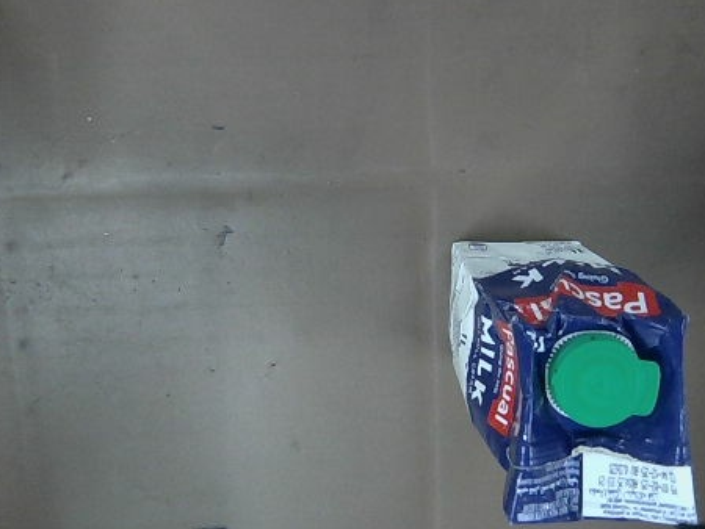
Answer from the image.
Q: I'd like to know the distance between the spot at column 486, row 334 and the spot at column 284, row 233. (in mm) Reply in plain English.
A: Best guess: 164 mm.
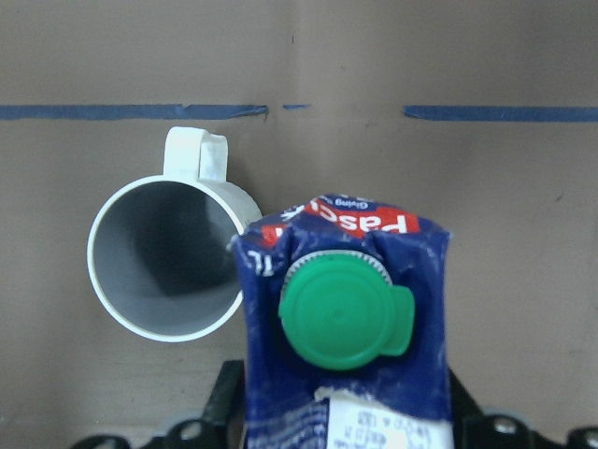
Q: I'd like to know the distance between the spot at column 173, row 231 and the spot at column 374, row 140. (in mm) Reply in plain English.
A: Best guess: 154 mm.
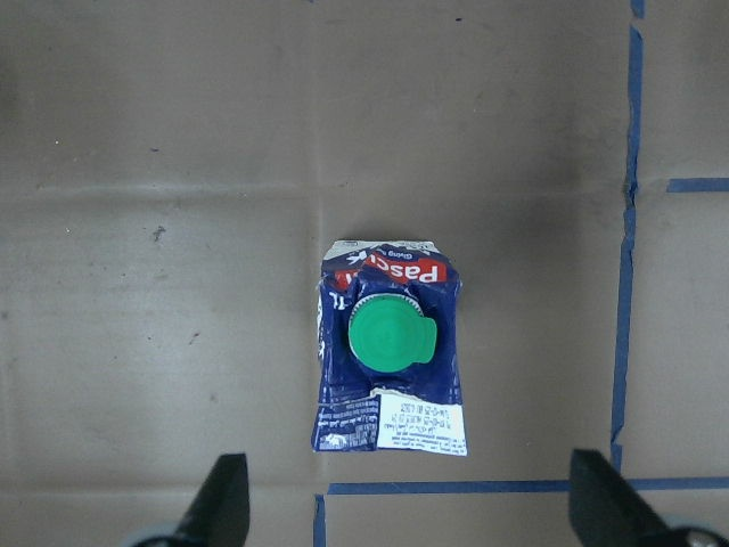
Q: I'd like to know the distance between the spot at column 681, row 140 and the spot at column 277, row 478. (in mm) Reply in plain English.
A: Best guess: 409 mm.
